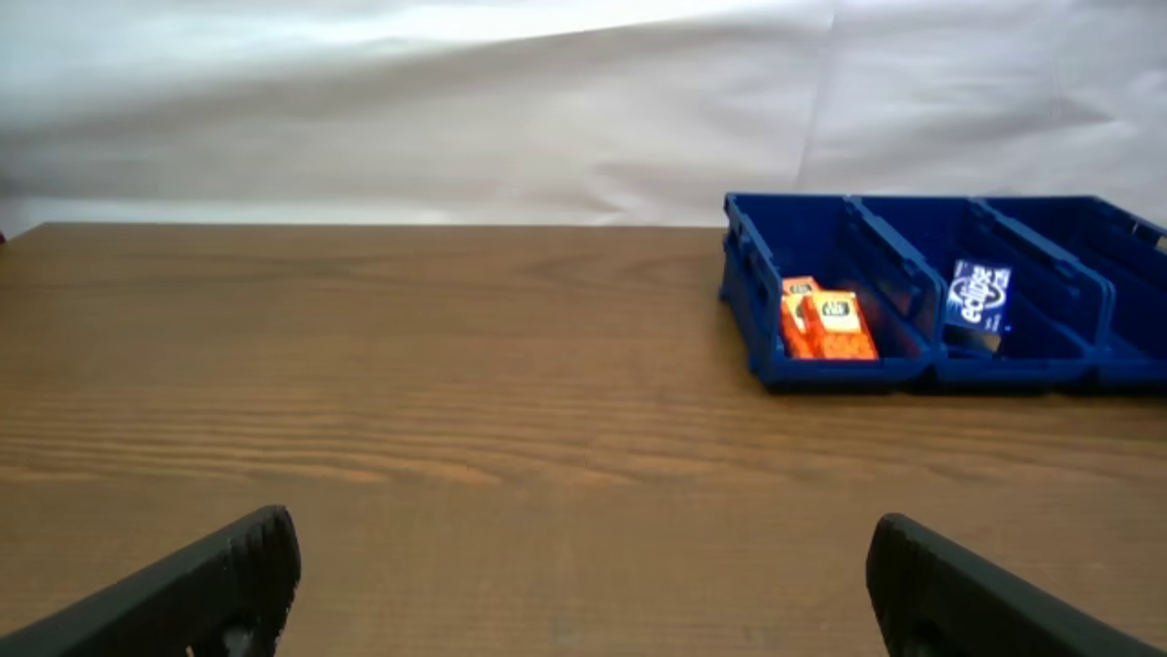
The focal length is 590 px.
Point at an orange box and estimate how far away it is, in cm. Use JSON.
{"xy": [836, 325], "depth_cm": 38.4}
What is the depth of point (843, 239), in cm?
45.3
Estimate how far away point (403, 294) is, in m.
0.494
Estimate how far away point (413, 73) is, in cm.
51.8
